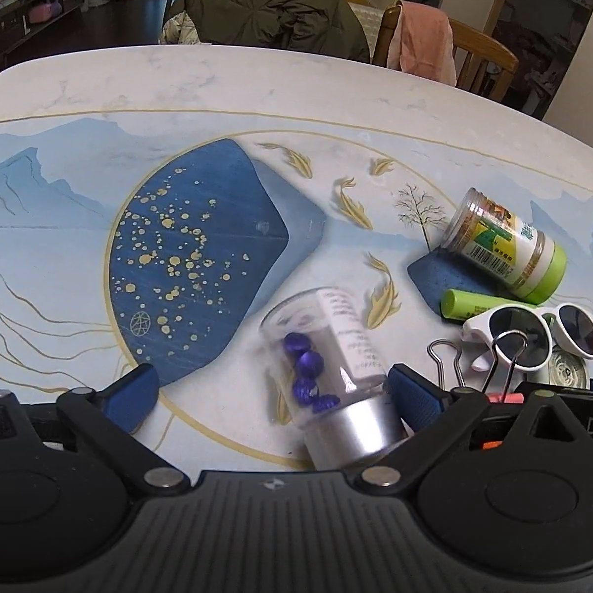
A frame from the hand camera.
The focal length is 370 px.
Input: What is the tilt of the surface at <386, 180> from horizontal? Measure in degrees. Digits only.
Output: 0
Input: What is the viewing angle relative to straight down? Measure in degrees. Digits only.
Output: 35
